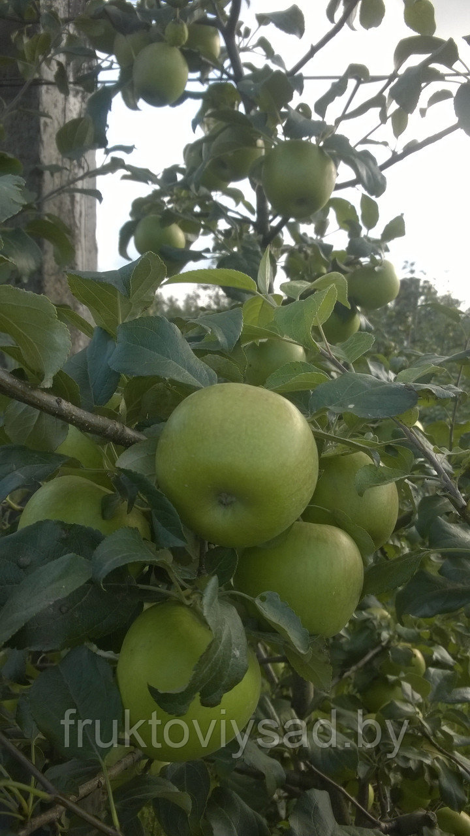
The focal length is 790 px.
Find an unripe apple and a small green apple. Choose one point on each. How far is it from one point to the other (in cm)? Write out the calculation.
Unripe apple: pixel (297, 178), depth ≈ 84.9 cm
Small green apple: pixel (237, 463), depth ≈ 36.2 cm
Gap in the image plane ≈ 28.6 cm
Depth gap = 84.9 - 36.2 = 48.7 cm
Distance = sqrt(gap in the image plane^2 + depth gap^2) = sqrt(28.6^2 + 48.7^2) = 56.5 cm
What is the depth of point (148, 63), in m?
0.94
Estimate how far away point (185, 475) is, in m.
0.37
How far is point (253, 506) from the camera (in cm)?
37.4
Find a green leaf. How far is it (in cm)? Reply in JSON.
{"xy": [214, 657], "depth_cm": 32.5}
